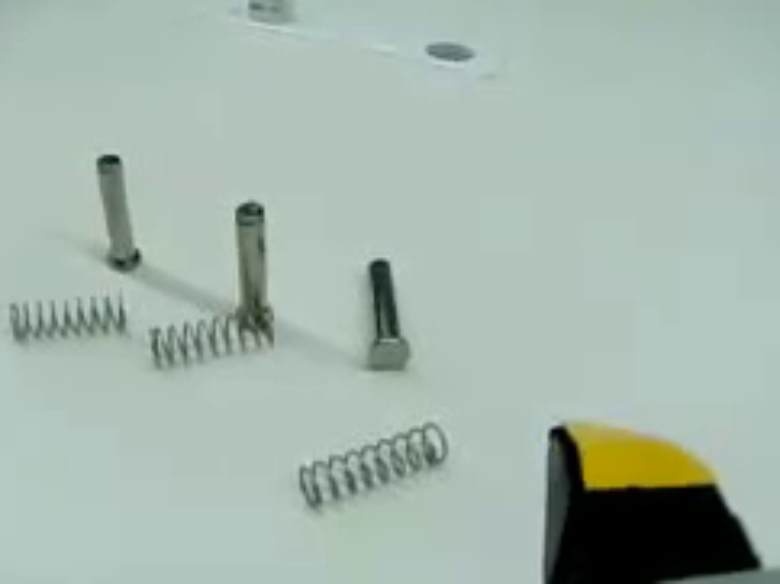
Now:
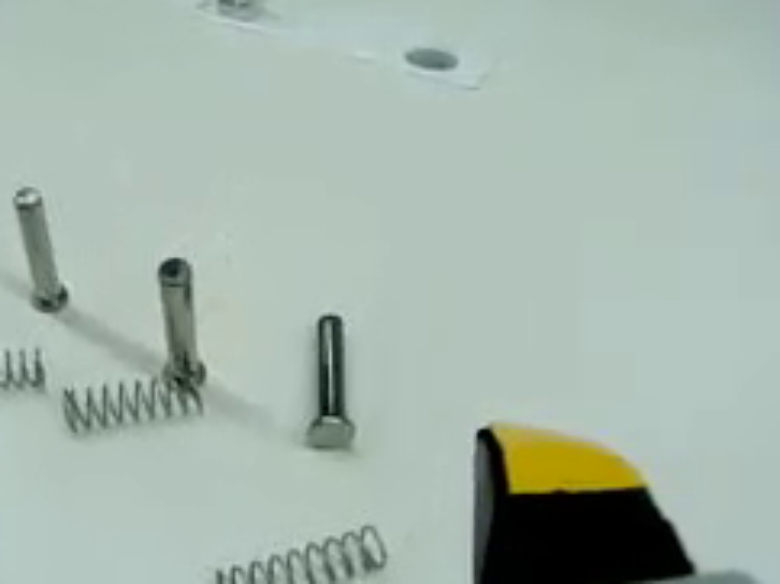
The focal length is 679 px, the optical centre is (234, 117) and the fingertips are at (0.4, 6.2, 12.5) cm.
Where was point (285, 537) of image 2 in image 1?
[358, 436]
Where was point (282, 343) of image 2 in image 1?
[338, 284]
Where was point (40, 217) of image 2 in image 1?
[119, 178]
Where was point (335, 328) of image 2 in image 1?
[385, 270]
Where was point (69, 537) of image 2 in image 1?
[159, 454]
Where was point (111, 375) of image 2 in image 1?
[189, 316]
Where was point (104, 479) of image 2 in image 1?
[186, 406]
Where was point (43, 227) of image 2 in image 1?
[121, 188]
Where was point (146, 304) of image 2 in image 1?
[215, 258]
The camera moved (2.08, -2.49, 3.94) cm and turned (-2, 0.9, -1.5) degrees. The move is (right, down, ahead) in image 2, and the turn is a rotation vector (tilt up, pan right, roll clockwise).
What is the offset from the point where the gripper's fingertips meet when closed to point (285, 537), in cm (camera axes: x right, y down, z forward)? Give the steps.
In image 1: (358, 436)
Lens distortion: too large to triangulate
Depth: about 19.1 cm
Right of the camera: about 1.7 cm
Down from the camera: about 13.7 cm
Offset = (right, down, depth) - fingertips = (1.7, 13.7, 19.1) - (0.4, 6.2, 12.5) = (1.3, 7.5, 6.6) cm
Between the fingers? no
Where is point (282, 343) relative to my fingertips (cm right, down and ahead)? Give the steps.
In image 1: (338, 284)
Lens distortion: small
Corrected for the turn = (338, 284) rotated by (2, -0.9, 1.5) degrees = (322, 261)
Shift in y = 261 - 343 = -82 px
Pixels from centre = 261 - 117 = 144 px
Depth = (focal length * move down - pixels from centre * move ahead) / shift = (679 * (-2.49) - 144 * 3.94) / (-82) = (-1690.71 - 567.36) / (-82) = -2258.07 / (-82) = 27.5 cm
Right of the camera: about 2.0 cm
Down from the camera: about 9.6 cm
Offset = (right, down, depth) - fingertips = (2.0, 9.6, 27.5) - (0.4, 6.2, 12.5) = (1.6, 3.4, 15.0) cm
Between the fingers? no
